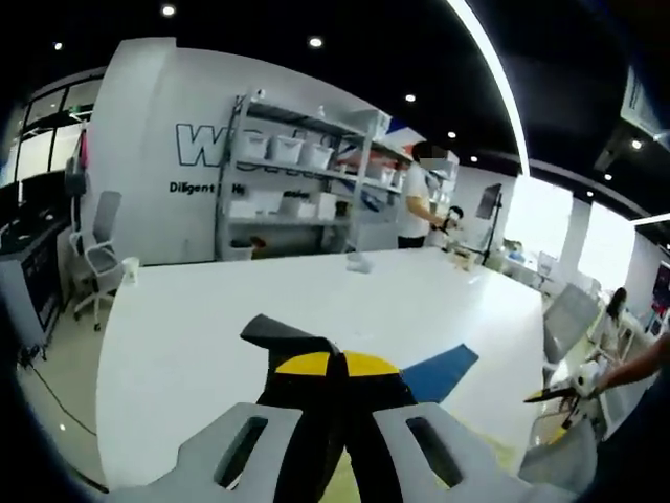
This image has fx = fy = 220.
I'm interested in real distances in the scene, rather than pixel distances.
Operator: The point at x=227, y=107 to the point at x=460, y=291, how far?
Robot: In the real scene, the point at x=227, y=107 and the point at x=460, y=291 are separated by 2.72 metres, point to point.
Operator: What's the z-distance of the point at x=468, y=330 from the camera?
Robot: The camera depth at the point at x=468, y=330 is 0.69 metres.
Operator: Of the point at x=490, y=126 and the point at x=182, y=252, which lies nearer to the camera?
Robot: In the depth comparison of the point at x=490, y=126 and the point at x=182, y=252, the closer one is the point at x=182, y=252.
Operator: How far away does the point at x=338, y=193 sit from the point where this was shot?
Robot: The photo places the point at x=338, y=193 at a depth of 3.19 metres.
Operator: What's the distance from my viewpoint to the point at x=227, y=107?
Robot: Seen from the camera, the point at x=227, y=107 lies at a depth of 1.85 metres.
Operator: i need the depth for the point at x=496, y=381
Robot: Along the camera's viewing axis, the point at x=496, y=381 is 0.43 metres out.
